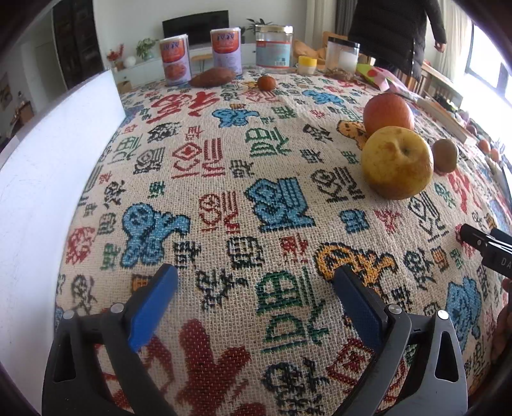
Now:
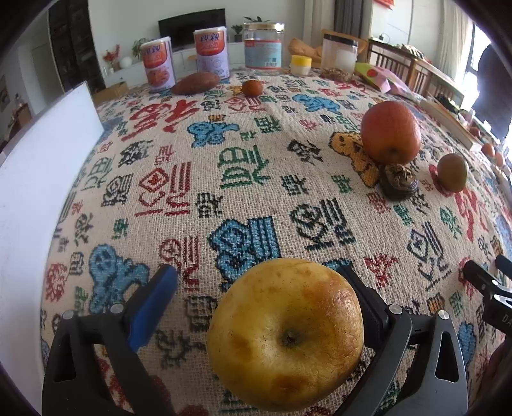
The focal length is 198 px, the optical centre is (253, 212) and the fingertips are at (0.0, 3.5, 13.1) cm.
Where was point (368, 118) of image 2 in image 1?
[369, 107]
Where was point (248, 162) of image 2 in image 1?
[271, 139]
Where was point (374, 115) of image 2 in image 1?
[374, 104]
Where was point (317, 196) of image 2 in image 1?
[331, 165]
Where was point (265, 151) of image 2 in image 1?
[284, 132]
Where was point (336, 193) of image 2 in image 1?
[346, 163]
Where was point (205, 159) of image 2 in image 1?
[233, 136]
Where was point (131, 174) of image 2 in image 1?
[162, 147]
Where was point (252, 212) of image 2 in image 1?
[279, 174]
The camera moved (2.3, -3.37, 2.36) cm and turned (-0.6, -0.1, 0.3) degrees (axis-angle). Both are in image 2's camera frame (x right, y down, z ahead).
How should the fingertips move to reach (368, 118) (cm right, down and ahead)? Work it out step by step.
In image 1: (369, 107)
Lens distortion: too large to triangulate
Estimated depth ≈ 14.9 cm
Right of the camera ≈ 10.9 cm
Down from the camera ≈ -8.8 cm
Offset = (right, down, depth) - fingertips = (10.9, -8.8, 14.9) - (0.0, 3.5, 13.1) = (10.9, -12.3, 1.8) cm
Would closing now pinch that exact spot? no
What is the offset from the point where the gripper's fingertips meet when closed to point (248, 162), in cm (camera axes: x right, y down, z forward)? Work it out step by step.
In image 1: (271, 139)
Lens distortion: too large to triangulate
Estimated depth ≈ 17.1 cm
Right of the camera = (x - centre x) × depth / focal length = (248 - 253) × 17.1 / 198 = -0.4 cm
Down from the camera = (y - centre y) × depth / focal length = (162 - 212) × 17.1 / 198 = -4.3 cm
Offset = (right, down, depth) - fingertips = (-0.4, -4.3, 17.1) - (0.0, 3.5, 13.1) = (-0.4, -7.8, 4.0) cm
Would closing now pinch that exact spot? no
